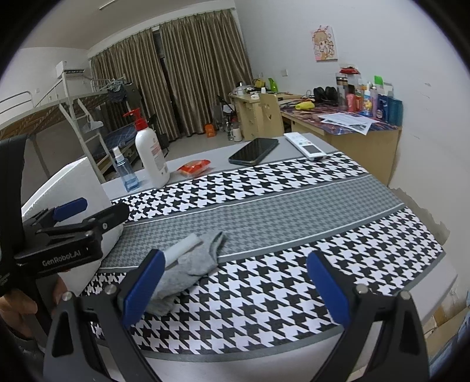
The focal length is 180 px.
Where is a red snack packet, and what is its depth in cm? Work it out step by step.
Pixel: (194, 167)
Edge pixels: (180, 174), (210, 161)
Size in pixels = sqrt((210 - 180)^2 + (174 - 161)^2) = 33 px
Real size: about 8.2 cm
Depth = focal length * real size / size in pixels = 180 * 8.2 / 33 = 44.7 cm
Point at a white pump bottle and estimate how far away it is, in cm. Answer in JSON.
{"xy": [151, 155], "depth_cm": 36.7}
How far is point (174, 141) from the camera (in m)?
3.649
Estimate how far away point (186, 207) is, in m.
0.333
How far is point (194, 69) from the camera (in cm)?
286.3
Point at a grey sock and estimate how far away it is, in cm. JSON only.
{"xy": [188, 264], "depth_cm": 21.0}
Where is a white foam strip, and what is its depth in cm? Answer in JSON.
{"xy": [184, 245], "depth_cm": 23.1}
